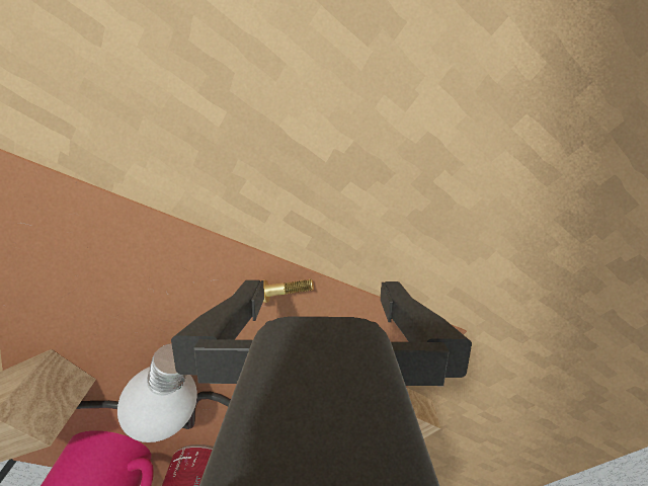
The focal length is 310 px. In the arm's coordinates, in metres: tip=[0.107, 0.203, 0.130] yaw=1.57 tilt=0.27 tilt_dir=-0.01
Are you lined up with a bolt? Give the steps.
Bolt: at (286, 288)
Where the gripper would land: (323, 248)
Error right in the image ~ -0.024 m
Error up in the image ~ -0.023 m
Image right, in the arm's axes = (cos(yaw), sin(yaw)) = (cos(1.57), sin(1.57)) = (0.001, 1.000)
Image up, in the arm's axes = (-sin(yaw), cos(yaw)) = (-1.000, 0.001)
Move = error right * image right + error up * image up = -0.024 * (0.001, 1.000) + (-0.023) * (-1.000, 0.001) = (0.023, -0.024) m
New position = tip + move = (0.107, 0.203) + (0.023, -0.024) = (0.130, 0.179) m
Length of the move = sqrt(0.023**2 + (-0.024)**2) = 0.033 m
Lined up (within 0.02 m)? 0.033 >= 0.02, so no
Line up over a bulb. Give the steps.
Bulb: at (157, 400)
Where the gripper would land: (323, 248)
Error right in the image ~ -0.115 m
Error up in the image ~ -0.101 m
Image right, in the arm's axes = (cos(yaw), sin(yaw)) = (cos(1.57), sin(1.57)) = (0.001, 1.000)
Image up, in the arm's axes = (-sin(yaw), cos(yaw)) = (-1.000, 0.001)
Move = error right * image right + error up * image up = -0.115 * (0.001, 1.000) + (-0.101) * (-1.000, 0.001) = (0.101, -0.115) m
New position = tip + move = (0.107, 0.203) + (0.101, -0.115) = (0.208, 0.088) m
Length of the move = sqrt(0.101**2 + (-0.115)**2) = 0.153 m
Lined up before the move (within 0.02 m)? 0.153 >= 0.02, so no
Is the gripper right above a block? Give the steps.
Block: at (37, 402)
Where the gripper would land: (323, 248)
Error right in the image ~ -0.213 m
Error up in the image ~ -0.117 m
Image right, in the arm's axes = (cos(yaw), sin(yaw)) = (cos(1.57), sin(1.57)) = (0.001, 1.000)
Image up, in the arm's axes = (-sin(yaw), cos(yaw)) = (-1.000, 0.001)
Move = error right * image right + error up * image up = -0.213 * (0.001, 1.000) + (-0.117) * (-1.000, 0.001) = (0.117, -0.213) m
New position = tip + move = (0.107, 0.203) + (0.117, -0.213) = (0.224, -0.010) m
Length of the move = sqrt(0.117**2 + (-0.213)**2) = 0.243 m
Lined up (within 0.02 m)? 0.243 >= 0.02, so no
